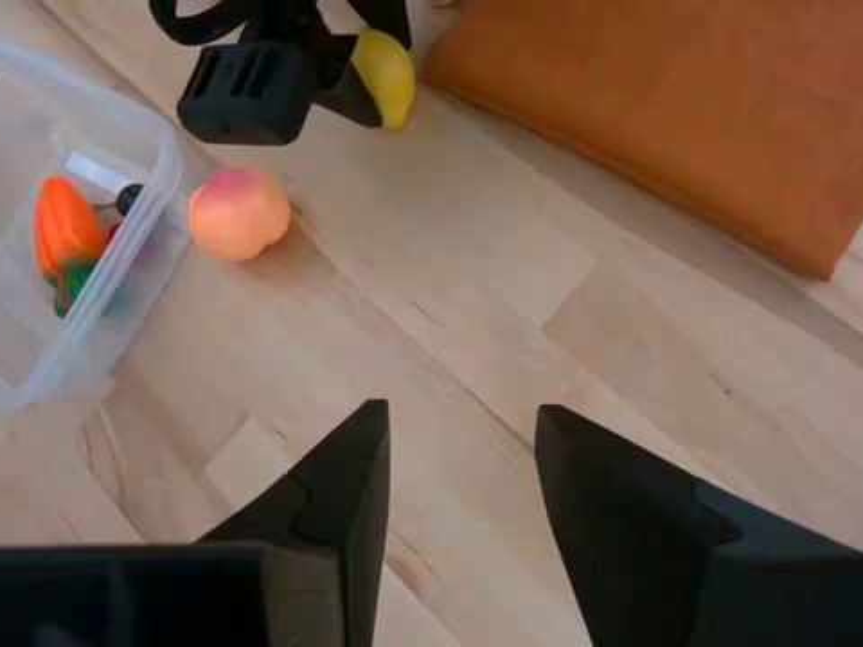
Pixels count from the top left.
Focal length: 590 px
After trading the spots of the peach-pink ball and the lemon, which way would the peach-pink ball have moved in the picture, right or left?
(A) right
(B) left
A
In the camera's view, should the gripper head left or right to get from the lemon to the peach-pink ball?
(A) right
(B) left
B
